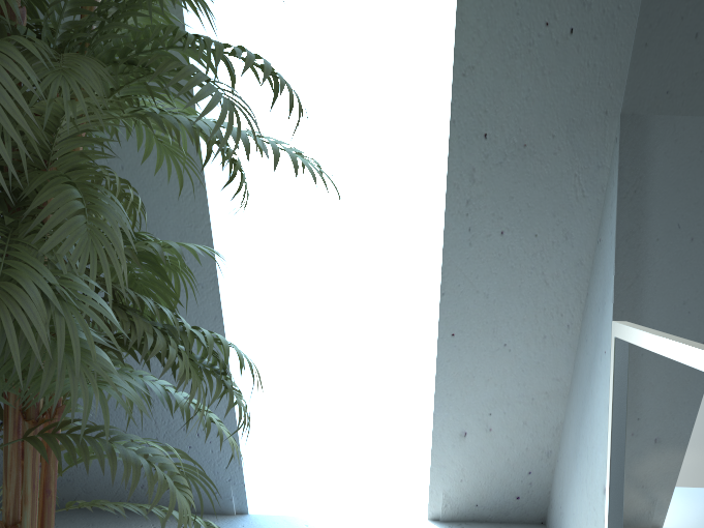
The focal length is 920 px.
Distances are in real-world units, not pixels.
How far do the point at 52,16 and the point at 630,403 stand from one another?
1474 mm

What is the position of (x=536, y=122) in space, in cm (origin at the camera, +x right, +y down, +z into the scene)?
(48, -37, 237)

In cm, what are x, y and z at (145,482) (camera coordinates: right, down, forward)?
(-74, 79, 336)

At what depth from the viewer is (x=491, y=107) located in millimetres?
2358

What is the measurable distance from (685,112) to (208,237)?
1431 millimetres

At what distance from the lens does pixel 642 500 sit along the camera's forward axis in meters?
1.97

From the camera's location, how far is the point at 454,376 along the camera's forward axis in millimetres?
2941

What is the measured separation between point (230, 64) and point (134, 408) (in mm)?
1922

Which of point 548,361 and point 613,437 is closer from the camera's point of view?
point 613,437

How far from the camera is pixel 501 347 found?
2852mm

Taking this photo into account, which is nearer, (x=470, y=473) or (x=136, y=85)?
(x=136, y=85)

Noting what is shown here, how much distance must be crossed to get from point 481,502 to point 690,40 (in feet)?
6.73

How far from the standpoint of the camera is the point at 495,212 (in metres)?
2.55

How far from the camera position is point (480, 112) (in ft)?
7.77

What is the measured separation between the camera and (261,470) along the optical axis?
3.69 m

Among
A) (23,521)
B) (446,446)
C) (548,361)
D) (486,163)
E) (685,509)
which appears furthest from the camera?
(446,446)

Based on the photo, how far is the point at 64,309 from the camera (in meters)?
1.20

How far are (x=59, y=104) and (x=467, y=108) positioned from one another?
1.27 meters

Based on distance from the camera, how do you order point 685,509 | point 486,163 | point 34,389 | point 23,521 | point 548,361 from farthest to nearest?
point 548,361
point 486,163
point 685,509
point 23,521
point 34,389

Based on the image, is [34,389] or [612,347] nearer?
[34,389]

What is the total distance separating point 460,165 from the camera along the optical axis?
2468 millimetres

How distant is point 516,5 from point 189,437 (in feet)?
6.06

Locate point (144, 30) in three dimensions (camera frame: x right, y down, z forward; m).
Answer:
(-0.33, -0.37, 1.48)
